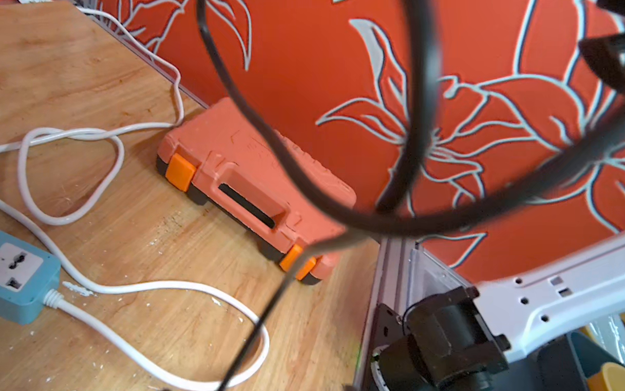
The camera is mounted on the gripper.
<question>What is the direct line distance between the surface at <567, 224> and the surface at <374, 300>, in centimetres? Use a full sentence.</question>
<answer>The distance of the surface at <567, 224> from the surface at <374, 300> is about 34.1 cm.</answer>
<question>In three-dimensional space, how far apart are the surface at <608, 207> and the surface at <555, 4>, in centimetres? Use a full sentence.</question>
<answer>The actual distance between the surface at <608, 207> and the surface at <555, 4> is close to 29.4 cm.</answer>
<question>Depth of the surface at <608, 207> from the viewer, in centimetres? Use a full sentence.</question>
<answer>Measured from the camera, the surface at <608, 207> is 60.5 cm away.</answer>
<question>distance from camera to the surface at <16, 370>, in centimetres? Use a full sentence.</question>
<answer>The range from the camera to the surface at <16, 370> is 22.6 cm.</answer>
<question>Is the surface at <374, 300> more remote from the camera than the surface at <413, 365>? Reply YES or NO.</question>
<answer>YES</answer>
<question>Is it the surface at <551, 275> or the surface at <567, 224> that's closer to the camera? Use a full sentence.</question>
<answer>From the camera's viewpoint, the closer of the surface at <551, 275> and the surface at <567, 224> is the surface at <551, 275>.</answer>
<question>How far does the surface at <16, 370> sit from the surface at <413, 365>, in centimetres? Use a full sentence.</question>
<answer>As the crow flies, the surface at <413, 365> to the surface at <16, 370> is 37.7 cm.</answer>
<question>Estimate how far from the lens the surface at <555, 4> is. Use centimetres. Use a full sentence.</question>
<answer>From the viewpoint of this photo, the surface at <555, 4> is 51.6 cm away.</answer>
